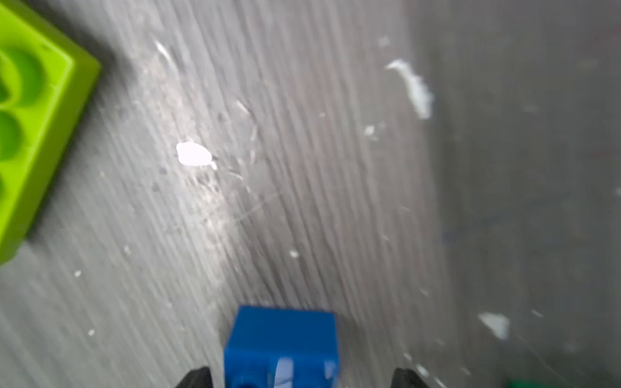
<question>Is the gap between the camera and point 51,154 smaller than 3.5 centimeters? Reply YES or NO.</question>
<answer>NO.</answer>
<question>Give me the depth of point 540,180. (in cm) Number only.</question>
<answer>8.6</answer>
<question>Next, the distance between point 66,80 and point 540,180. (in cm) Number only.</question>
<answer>12.0</answer>
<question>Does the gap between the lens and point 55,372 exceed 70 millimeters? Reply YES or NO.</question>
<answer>YES.</answer>
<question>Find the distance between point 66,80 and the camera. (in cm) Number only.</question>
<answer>7.0</answer>
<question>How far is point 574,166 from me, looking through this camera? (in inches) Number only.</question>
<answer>3.3</answer>
